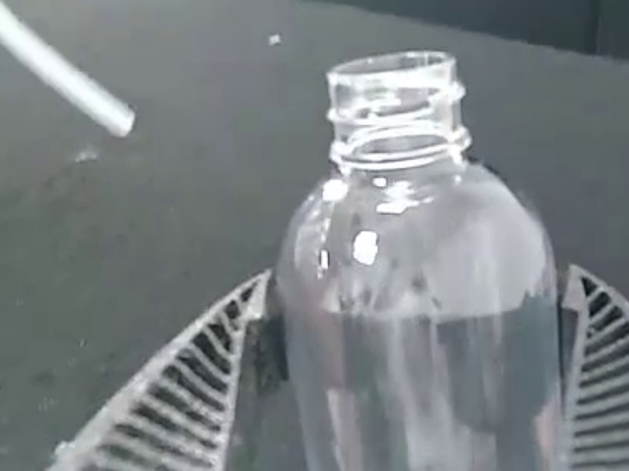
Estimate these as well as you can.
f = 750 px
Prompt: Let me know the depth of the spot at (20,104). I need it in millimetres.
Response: 512mm

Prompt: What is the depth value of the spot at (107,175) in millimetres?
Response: 431mm

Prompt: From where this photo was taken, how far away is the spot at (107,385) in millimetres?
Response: 314mm

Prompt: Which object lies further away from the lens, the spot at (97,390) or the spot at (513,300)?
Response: the spot at (97,390)

